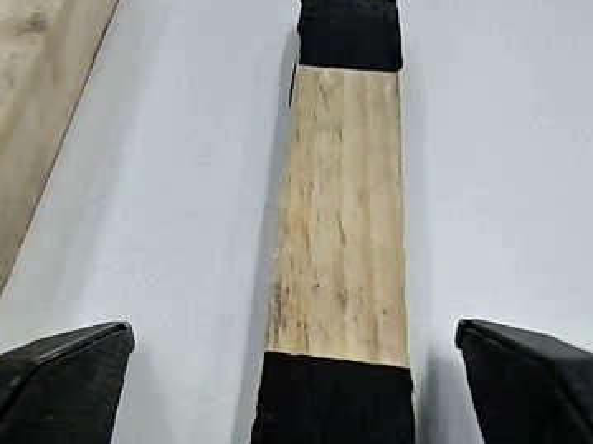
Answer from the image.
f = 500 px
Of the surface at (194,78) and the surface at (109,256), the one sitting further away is the surface at (194,78).
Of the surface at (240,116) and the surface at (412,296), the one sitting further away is the surface at (240,116).
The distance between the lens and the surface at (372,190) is 4.4 inches.
